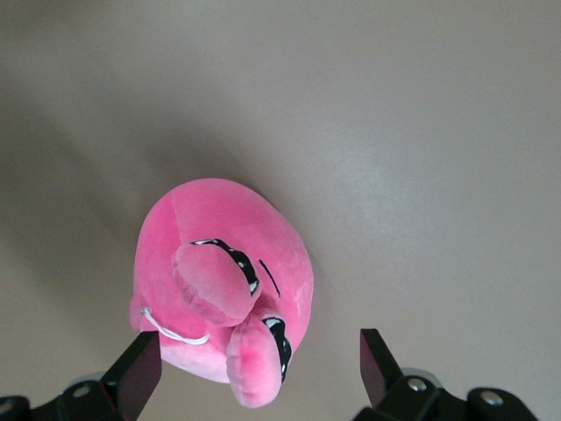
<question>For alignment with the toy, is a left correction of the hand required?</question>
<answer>Yes</answer>
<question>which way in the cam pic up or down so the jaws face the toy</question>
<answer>Up</answer>
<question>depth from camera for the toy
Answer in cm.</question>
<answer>About 18.8 cm</answer>
